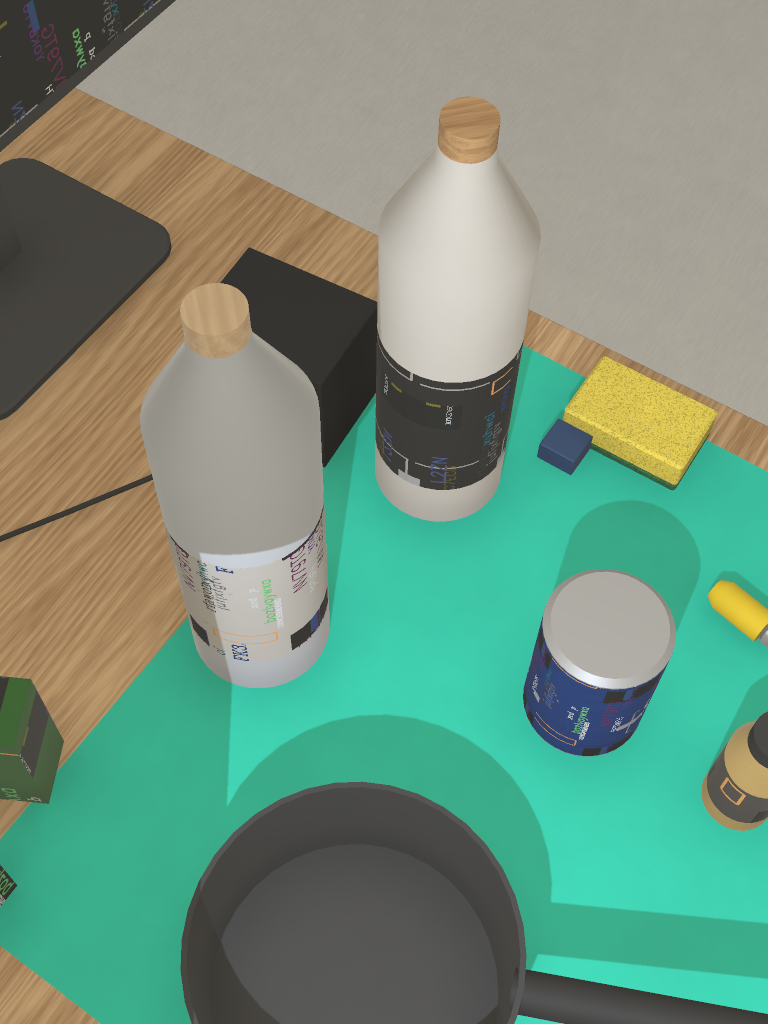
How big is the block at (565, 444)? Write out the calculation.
Actual size ~ 3.1 cm
Endpoints: (554, 466), (575, 427)
Apparent size = sqrt((575 - 554)**2 + (466 - 427)**2) = 44 px
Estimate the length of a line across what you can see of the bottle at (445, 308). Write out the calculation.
Actual size ~ 8.5 cm
Endpoints: (377, 307), (528, 310)
Apparent size = sqrt((528 - 377)**2 + (310 - 307)**2) = 151 px
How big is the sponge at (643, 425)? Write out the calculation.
Actual size ~ 9.2 cm
Endpoints: (577, 391), (697, 452)
Apparent size = sqrt((697 - 577)**2 + (452 - 391)**2) = 135 px
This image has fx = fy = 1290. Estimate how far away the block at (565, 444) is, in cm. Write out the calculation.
Depth = focal length * actual size / apparent size = 1290 * 3.1 / 44 = 90.9 cm
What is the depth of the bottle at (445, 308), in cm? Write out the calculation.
Depth = focal length * actual size / apparent size = 1290 * 8.5 / 151 = 72.6 cm
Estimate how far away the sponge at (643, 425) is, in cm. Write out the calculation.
Depth = focal length * actual size / apparent size = 1290 * 9.2 / 135 = 87.9 cm
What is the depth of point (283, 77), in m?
2.448
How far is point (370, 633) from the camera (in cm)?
82.9
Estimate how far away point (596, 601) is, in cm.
71.9
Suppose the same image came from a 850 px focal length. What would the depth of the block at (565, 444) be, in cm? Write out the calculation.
Depth = focal length * actual size / apparent size = 850 * 3.1 / 44 = 59.9 cm
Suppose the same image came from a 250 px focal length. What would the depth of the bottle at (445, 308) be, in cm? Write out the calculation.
Depth = focal length * actual size / apparent size = 250 * 8.5 / 151 = 14.1 cm
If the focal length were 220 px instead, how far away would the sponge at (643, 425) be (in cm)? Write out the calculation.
Depth = focal length * actual size / apparent size = 220 * 9.2 / 135 = 15.0 cm
